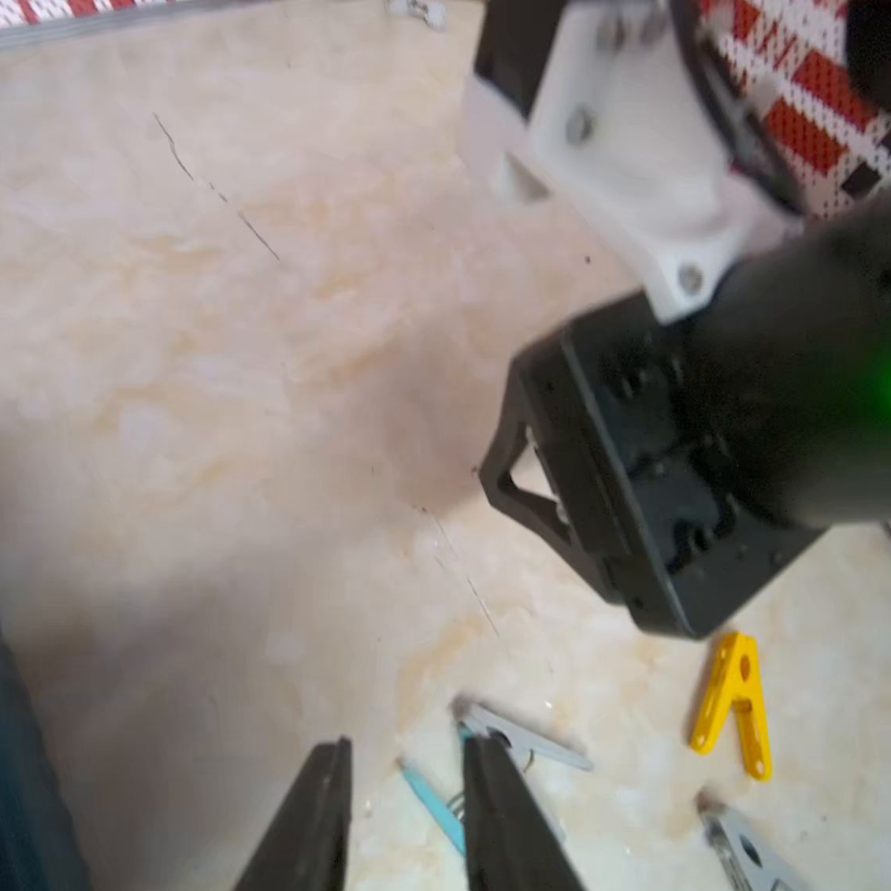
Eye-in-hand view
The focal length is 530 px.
- How far left or right should I steer the arm to line up with the yellow clothespin at (733, 691)? [cm] Round it. Answer in JSON. Count left as positive.
- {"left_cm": -15}
- Would you say the grey clothespin at (759, 874) is less than 12 centimetres from the gripper's fingertips? Answer in JSON.
- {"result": false}
- Would the hand remain short of the yellow clothespin at (733, 691) following a 20 centimetres forward move along its axis? Answer in JSON.
- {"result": false}
